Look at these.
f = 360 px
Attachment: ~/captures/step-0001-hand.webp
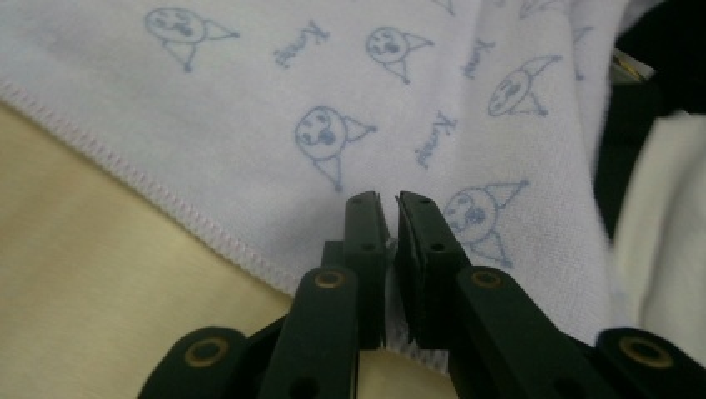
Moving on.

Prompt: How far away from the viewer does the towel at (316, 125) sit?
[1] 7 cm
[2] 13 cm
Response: 2

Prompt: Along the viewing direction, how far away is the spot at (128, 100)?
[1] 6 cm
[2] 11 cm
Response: 2

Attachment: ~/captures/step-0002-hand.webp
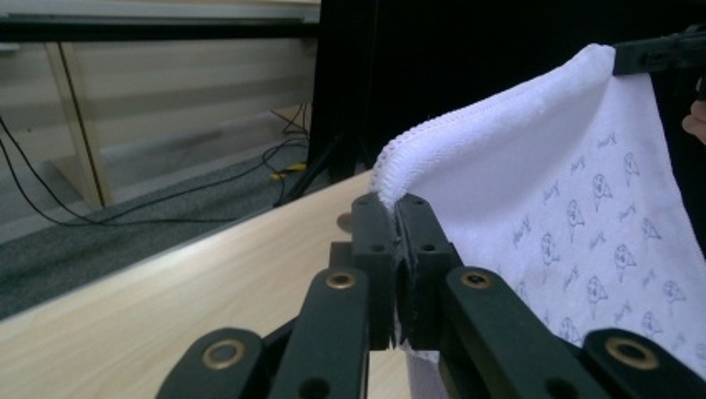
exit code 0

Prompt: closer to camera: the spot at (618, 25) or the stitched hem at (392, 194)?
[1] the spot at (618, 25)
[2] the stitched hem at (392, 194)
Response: 2

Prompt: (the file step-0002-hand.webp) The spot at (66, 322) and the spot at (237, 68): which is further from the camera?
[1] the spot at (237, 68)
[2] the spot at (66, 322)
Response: 1

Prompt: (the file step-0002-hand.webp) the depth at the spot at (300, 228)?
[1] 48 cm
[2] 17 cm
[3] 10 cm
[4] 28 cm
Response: 1

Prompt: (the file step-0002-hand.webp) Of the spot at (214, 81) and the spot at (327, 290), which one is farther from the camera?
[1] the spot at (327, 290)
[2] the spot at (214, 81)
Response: 2

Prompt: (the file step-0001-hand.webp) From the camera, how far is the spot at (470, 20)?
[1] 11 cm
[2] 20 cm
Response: 2

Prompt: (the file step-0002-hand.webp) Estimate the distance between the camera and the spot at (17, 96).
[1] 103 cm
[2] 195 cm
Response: 1

